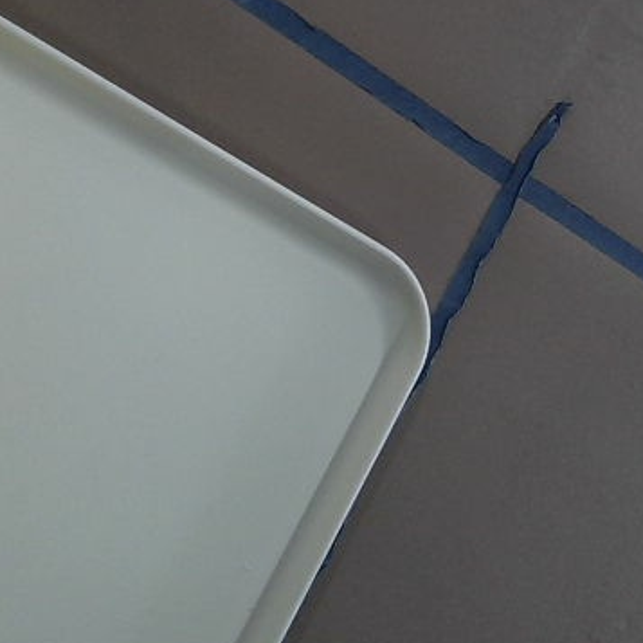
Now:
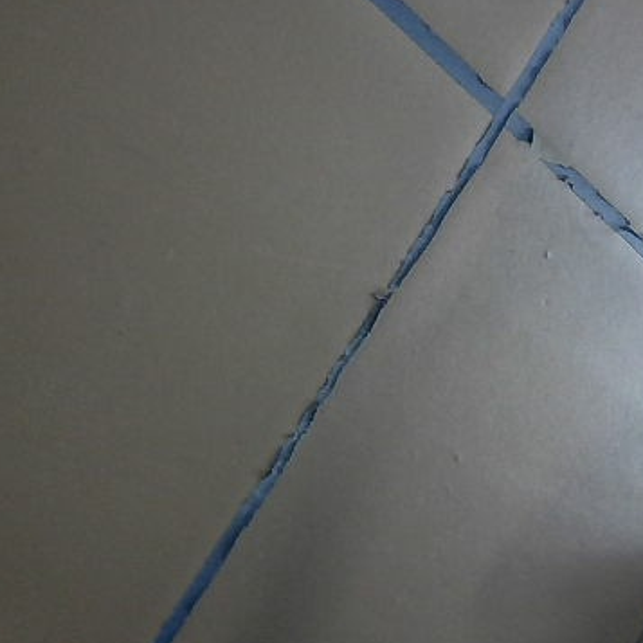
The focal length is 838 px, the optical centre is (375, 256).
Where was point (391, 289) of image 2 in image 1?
out of view
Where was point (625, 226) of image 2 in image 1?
out of view
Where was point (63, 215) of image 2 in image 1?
out of view
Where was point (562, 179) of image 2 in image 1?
out of view
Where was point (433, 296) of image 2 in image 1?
out of view
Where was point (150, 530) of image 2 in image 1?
out of view
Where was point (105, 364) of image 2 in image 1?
out of view
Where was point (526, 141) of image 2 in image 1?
out of view
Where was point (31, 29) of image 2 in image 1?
out of view
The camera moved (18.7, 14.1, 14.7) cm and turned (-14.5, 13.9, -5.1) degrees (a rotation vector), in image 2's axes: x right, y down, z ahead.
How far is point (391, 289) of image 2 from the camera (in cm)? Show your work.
In image 1: out of view, so can't triangulate
Depth ≈ 41.2 cm
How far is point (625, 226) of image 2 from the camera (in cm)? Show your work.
In image 1: out of view, so can't triangulate
Depth ≈ 49.3 cm
